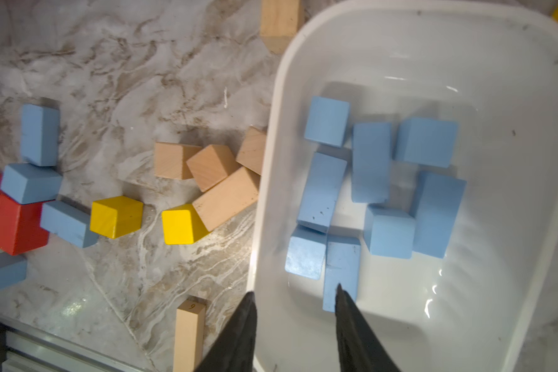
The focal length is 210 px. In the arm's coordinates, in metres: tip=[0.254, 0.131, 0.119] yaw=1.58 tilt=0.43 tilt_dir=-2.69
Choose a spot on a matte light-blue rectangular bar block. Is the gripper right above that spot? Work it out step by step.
Matte light-blue rectangular bar block: at (327, 168)
Going straight down, the gripper lands at: (316, 244)
Gap right in the image: about 0.007 m
Gap up in the image: about 0.055 m
Image right, in the arm's axes = (cos(yaw), sin(yaw)) = (cos(1.58), sin(1.58)) = (-0.009, 1.000)
Image up, in the arm's axes = (-sin(yaw), cos(yaw)) = (-1.000, -0.009)
Move = gap right * image right + gap up * image up = 0.007 * (-0.009, 1.000) + 0.055 * (-1.000, -0.009) = (-0.055, 0.007) m
New position = tip + move = (0.254, 0.131) + (-0.055, 0.007) = (0.199, 0.138) m
Distance to move = sqrt((-0.055)^2 + 0.007^2) = 0.055 m
Lined up (within 0.02 m)? 0.055 >= 0.02, so no
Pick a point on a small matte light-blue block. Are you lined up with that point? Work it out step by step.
Small matte light-blue block: at (329, 110)
Going straight down, the gripper lands at: (316, 244)
Gap right in the image: about 0.009 m
Gap up in the image: about 0.094 m
Image right, in the arm's axes = (cos(yaw), sin(yaw)) = (cos(1.58), sin(1.58)) = (-0.009, 1.000)
Image up, in the arm's axes = (-sin(yaw), cos(yaw)) = (-1.000, -0.009)
Move = gap right * image right + gap up * image up = 0.009 * (-0.009, 1.000) + 0.094 * (-1.000, -0.009) = (-0.094, 0.008) m
New position = tip + move = (0.254, 0.131) + (-0.094, 0.008) = (0.160, 0.139) m
Distance to move = sqrt((-0.094)^2 + 0.008^2) = 0.094 m
Lined up (within 0.02 m)? 0.094 >= 0.02, so no
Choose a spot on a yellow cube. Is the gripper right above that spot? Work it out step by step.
Yellow cube: at (116, 218)
Going straight down, the gripper lands at: (316, 244)
Gap right in the image: about -0.193 m
Gap up in the image: about 0.010 m
Image right, in the arm's axes = (cos(yaw), sin(yaw)) = (cos(1.58), sin(1.58)) = (-0.009, 1.000)
Image up, in the arm's axes = (-sin(yaw), cos(yaw)) = (-1.000, -0.009)
Move = gap right * image right + gap up * image up = -0.193 * (-0.009, 1.000) + 0.010 * (-1.000, -0.009) = (-0.008, -0.193) m
New position = tip + move = (0.254, 0.131) + (-0.008, -0.193) = (0.246, -0.062) m
Distance to move = sqrt((-0.008)^2 + (-0.193)^2) = 0.193 m
Lined up (within 0.02 m)? 0.193 >= 0.02, so no
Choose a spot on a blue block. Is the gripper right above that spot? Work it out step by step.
Blue block: at (440, 190)
Going straight down, the gripper lands at: (316, 244)
Gap right in the image: about 0.092 m
Gap up in the image: about 0.040 m
Image right, in the arm's axes = (cos(yaw), sin(yaw)) = (cos(1.58), sin(1.58)) = (-0.009, 1.000)
Image up, in the arm's axes = (-sin(yaw), cos(yaw)) = (-1.000, -0.009)
Move = gap right * image right + gap up * image up = 0.092 * (-0.009, 1.000) + 0.040 * (-1.000, -0.009) = (-0.041, 0.092) m
New position = tip + move = (0.254, 0.131) + (-0.041, 0.092) = (0.213, 0.223) m
Distance to move = sqrt((-0.041)^2 + 0.092^2) = 0.101 m
Lined up (within 0.02 m)? 0.101 >= 0.02, so no
